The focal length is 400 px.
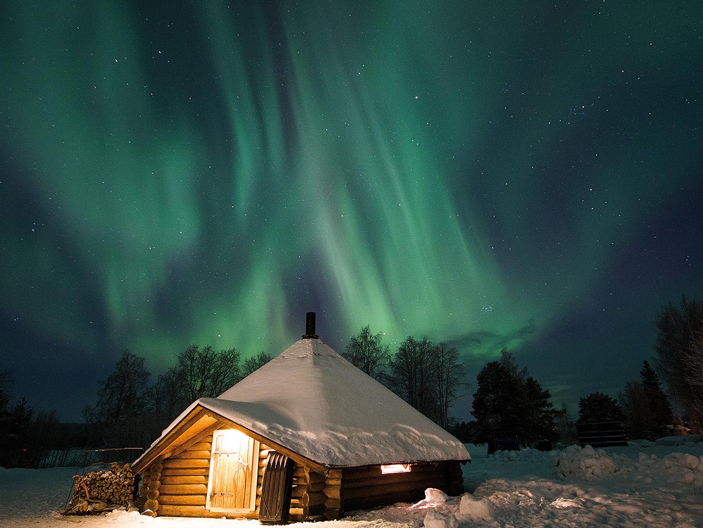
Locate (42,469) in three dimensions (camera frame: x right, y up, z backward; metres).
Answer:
(-23.86, -16.10, -31.37)

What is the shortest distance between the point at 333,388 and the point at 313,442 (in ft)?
10.4

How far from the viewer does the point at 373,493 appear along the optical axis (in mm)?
10896

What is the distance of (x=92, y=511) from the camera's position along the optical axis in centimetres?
1288

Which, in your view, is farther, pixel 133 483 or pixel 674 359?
pixel 674 359

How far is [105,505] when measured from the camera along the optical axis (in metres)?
13.1

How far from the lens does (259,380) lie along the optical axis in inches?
585

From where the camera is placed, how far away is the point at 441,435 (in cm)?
1367

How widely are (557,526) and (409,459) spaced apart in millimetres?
4237

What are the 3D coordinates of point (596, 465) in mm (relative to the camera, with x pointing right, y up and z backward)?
(8945, -7424, -14240)

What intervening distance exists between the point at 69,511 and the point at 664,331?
36.2m

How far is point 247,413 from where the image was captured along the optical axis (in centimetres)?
1090

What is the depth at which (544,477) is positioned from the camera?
50.2 ft

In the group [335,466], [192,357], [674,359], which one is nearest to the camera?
[335,466]

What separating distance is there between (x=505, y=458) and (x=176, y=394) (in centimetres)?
3340

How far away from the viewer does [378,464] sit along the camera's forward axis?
10.6m

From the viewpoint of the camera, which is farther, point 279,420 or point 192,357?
point 192,357

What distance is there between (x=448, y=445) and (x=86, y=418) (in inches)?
1768

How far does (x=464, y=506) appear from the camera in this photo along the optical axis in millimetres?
9205

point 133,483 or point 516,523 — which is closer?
point 516,523

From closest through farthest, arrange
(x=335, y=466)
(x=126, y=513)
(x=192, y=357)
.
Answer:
1. (x=335, y=466)
2. (x=126, y=513)
3. (x=192, y=357)

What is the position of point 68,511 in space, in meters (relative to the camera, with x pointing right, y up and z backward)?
(-9.03, -7.97, -12.90)

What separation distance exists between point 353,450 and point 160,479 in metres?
6.59
